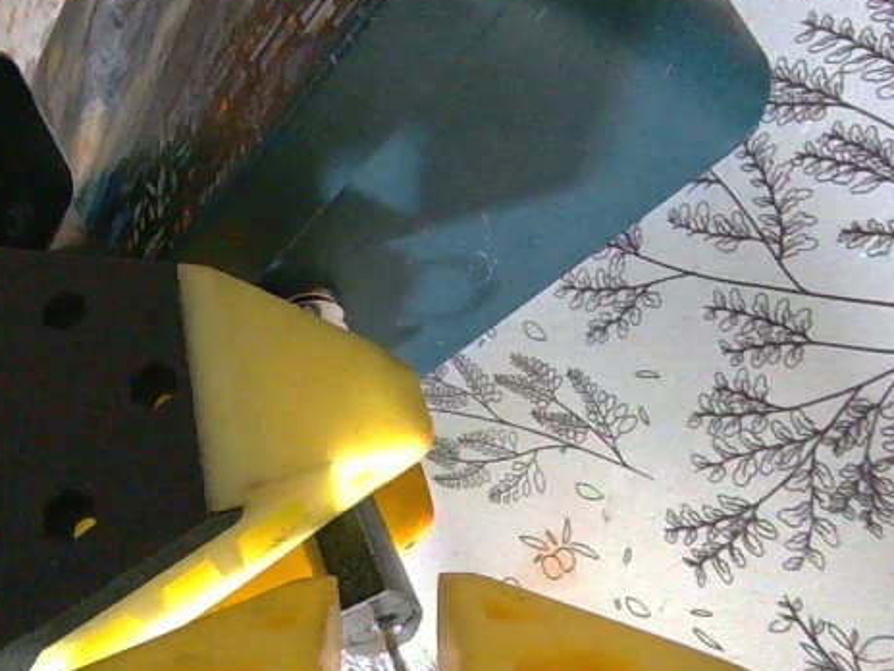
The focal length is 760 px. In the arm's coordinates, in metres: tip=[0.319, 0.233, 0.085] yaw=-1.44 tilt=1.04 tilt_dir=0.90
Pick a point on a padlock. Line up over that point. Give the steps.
Padlock: at (357, 560)
Going straight down, the gripper lands at: (682, 569)
Gap right in the image ~ -0.008 m
Gap up in the image ~ 0.005 m
Image right, in the arm's axes = (cos(yaw), sin(yaw)) = (cos(-1.44), sin(-1.44)) = (0.130, -0.991)
Image up, in the arm's axes = (-sin(yaw), cos(yaw)) = (0.991, 0.130)
Move = gap right * image right + gap up * image up = -0.008 * (0.130, -0.991) + 0.005 * (0.991, 0.130) = (0.004, 0.009) m
Target = tip + move = (0.319, 0.233) + (0.004, 0.009) = (0.323, 0.242) m
Length of the move = sqrt(0.004**2 + 0.009**2) = 0.010 m
Already lined up (within 0.02 m)? 0.010 < 0.02, so yes
